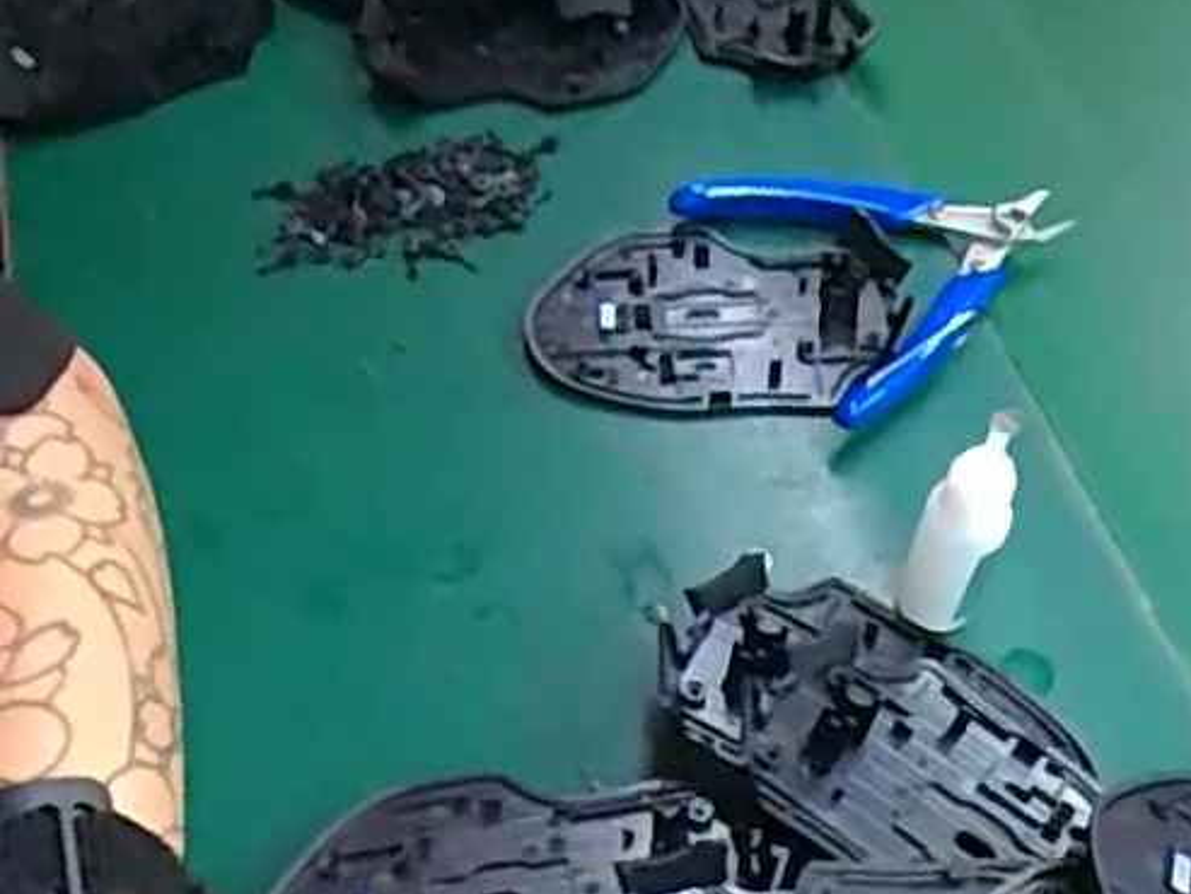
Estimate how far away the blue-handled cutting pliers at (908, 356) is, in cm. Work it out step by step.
Edges: (688, 221), (1072, 223)
Real span parallel to the image plane ≈ 12.6 cm
Span in the image = sqrt((1072 - 688)^2 + (223 - 221)^2) = 384 px
Focal length ≈ 1350 px
Distance from the camera = focal length * real span / span in the image = 1350 * 12.6 / 384 = 44.3 cm
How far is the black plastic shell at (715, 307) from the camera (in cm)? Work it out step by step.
Edges: (522, 322), (908, 317)
Real span parallel to the image plane ≈ 12.2 cm
Span in the image = sqrt((908 - 522)^2 + (322 - 317)^2) = 386 px
Distance from the camera = focal length * real span / span in the image = 1350 * 12.2 / 386 = 42.7 cm
